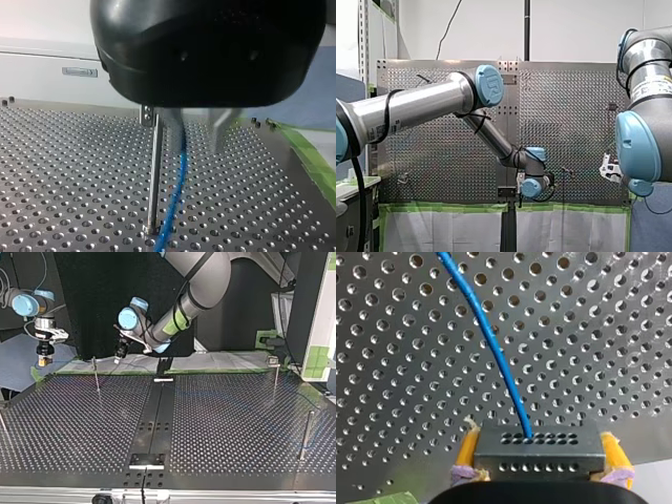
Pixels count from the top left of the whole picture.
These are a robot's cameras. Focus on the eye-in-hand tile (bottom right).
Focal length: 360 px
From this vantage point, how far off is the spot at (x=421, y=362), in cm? About 30.1 centimeters.
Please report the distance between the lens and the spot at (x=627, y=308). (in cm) About 27.6 centimeters.
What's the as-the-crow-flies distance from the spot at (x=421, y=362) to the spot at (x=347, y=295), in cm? About 7.1 centimeters.
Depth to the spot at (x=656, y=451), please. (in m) About 0.356 meters.
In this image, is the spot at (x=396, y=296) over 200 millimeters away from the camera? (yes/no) Yes.
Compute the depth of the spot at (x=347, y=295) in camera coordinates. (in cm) About 27.2 centimeters.
